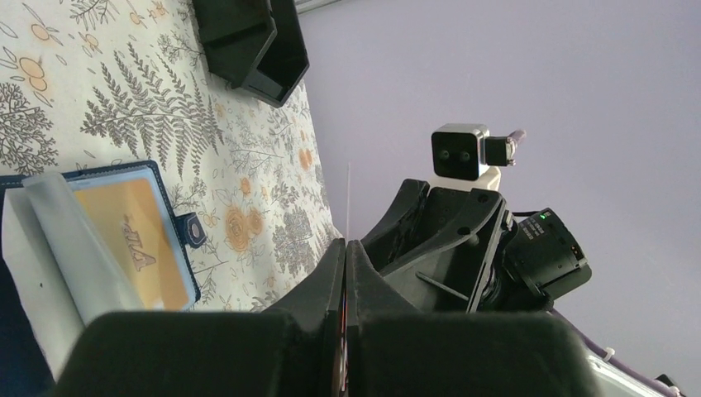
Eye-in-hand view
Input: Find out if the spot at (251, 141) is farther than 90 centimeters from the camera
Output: no
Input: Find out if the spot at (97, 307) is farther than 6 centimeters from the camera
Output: yes
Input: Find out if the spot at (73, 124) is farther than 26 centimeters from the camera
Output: no
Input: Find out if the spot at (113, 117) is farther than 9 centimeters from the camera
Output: yes
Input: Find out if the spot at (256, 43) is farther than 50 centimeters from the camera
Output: no
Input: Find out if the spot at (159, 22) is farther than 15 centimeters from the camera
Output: yes
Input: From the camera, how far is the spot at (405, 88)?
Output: 73.9 centimeters
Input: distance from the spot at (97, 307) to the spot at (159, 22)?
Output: 25.3 centimeters
